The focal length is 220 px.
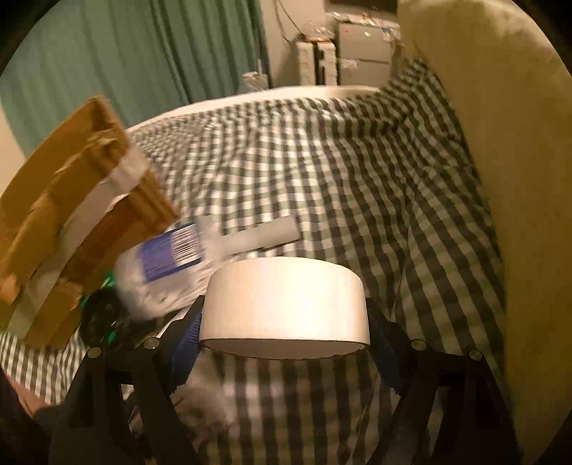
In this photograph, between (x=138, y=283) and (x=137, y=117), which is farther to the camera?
(x=137, y=117)

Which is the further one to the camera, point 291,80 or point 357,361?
point 291,80

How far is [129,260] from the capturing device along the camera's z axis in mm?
135

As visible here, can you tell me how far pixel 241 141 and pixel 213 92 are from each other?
1.958m

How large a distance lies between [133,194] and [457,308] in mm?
269

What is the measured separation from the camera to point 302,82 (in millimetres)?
1262

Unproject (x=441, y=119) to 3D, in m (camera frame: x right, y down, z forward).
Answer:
(0.186, -0.145, 0.184)

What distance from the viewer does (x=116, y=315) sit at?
135 millimetres

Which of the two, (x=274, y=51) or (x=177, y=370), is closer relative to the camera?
(x=177, y=370)

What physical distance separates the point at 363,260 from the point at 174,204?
0.230 meters

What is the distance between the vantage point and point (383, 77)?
1.187 m

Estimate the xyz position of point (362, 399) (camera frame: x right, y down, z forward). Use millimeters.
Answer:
(56, 116, 123)

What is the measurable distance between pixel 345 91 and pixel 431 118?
0.806 feet

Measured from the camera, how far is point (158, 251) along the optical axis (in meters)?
0.133

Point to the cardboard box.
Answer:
(78, 215)

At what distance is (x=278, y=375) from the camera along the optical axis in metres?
0.141

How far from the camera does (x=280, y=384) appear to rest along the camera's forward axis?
0.137m

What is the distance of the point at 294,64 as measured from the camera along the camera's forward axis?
1.420 meters
